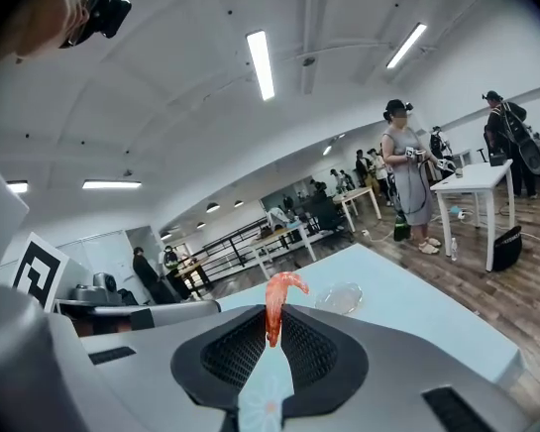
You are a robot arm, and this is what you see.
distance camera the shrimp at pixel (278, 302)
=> 3.9 in
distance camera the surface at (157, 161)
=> 127.0 in
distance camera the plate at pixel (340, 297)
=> 17.3 in
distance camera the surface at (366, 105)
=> 121.1 in
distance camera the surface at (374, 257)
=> 22.3 in
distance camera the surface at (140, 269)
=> 100.1 in
